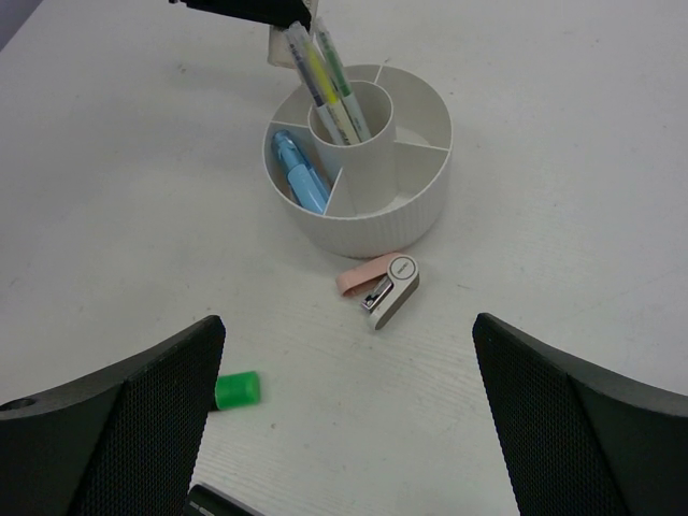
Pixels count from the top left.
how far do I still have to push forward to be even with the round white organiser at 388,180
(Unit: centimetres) 19.5 cm.
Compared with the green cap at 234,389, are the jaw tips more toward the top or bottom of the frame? Top.
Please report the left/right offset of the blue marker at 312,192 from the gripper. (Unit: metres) 0.030 m to the left.
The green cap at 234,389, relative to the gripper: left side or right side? Left.
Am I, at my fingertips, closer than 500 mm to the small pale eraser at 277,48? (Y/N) Y.
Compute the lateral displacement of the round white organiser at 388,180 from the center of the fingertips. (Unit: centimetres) 3.1 cm to the right.
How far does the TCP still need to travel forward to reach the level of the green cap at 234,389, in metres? 0.060 m.
